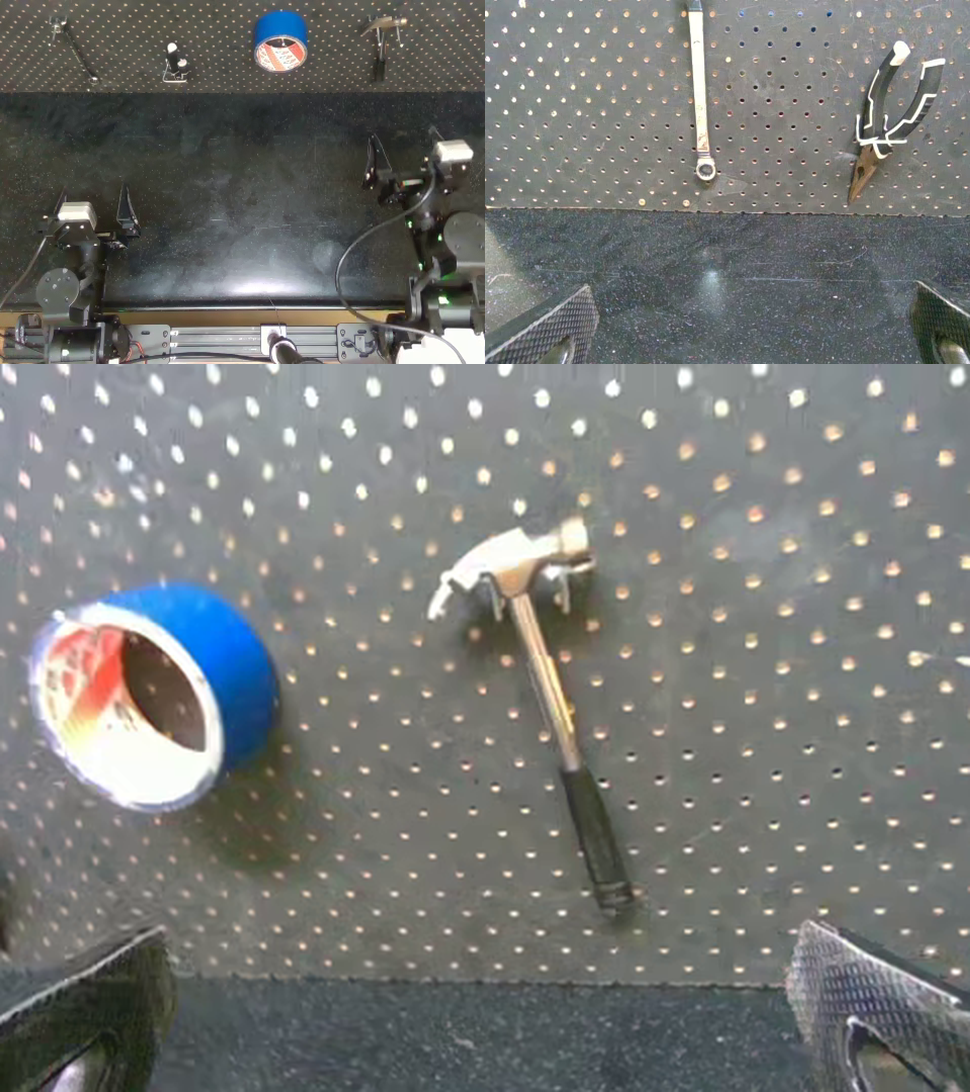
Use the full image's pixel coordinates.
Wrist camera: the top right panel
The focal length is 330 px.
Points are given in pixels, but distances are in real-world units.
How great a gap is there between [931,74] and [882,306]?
0.19 m

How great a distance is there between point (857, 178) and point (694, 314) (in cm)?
21.8

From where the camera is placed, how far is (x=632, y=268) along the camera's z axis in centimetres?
31.7

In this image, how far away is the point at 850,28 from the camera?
28.7 cm

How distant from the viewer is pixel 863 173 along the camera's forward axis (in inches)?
13.35

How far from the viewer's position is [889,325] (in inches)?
9.86

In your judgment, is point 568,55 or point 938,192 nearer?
point 568,55

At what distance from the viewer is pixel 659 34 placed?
0.999 ft

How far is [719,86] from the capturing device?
32.1 centimetres

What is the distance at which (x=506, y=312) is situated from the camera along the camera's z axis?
0.28 metres

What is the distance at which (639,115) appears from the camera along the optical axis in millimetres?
342

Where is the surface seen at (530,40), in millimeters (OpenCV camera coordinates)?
(-185, -134, 317)

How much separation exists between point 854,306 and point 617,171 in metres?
0.28

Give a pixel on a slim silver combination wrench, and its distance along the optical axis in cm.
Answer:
[698, 91], 31.6 cm

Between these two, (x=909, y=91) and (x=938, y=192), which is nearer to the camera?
(x=909, y=91)

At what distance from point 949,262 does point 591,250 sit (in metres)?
0.36

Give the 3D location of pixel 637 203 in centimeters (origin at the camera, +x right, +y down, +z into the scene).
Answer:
(-10.5, 2.6, 39.4)

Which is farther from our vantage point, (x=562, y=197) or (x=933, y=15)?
(x=562, y=197)
